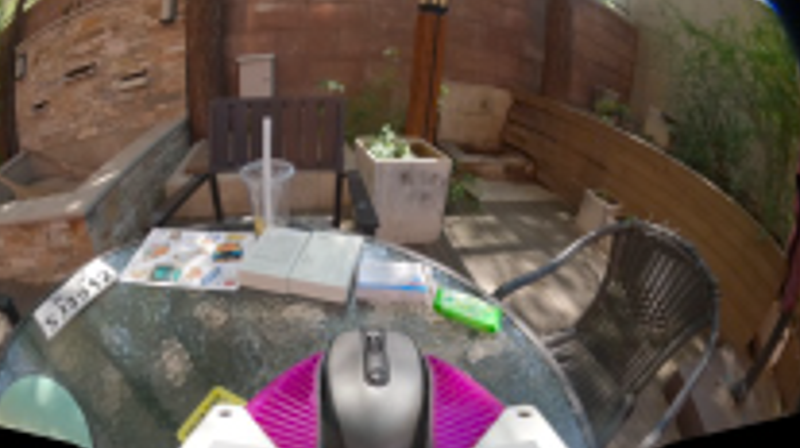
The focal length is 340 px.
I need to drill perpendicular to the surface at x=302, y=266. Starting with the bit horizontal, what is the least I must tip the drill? 88 degrees
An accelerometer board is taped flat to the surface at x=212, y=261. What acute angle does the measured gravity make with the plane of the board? 90 degrees
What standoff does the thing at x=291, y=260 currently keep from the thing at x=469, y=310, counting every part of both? 10.8 centimetres
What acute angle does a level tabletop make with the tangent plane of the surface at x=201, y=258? 0 degrees
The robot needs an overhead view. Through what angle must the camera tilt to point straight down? 60 degrees
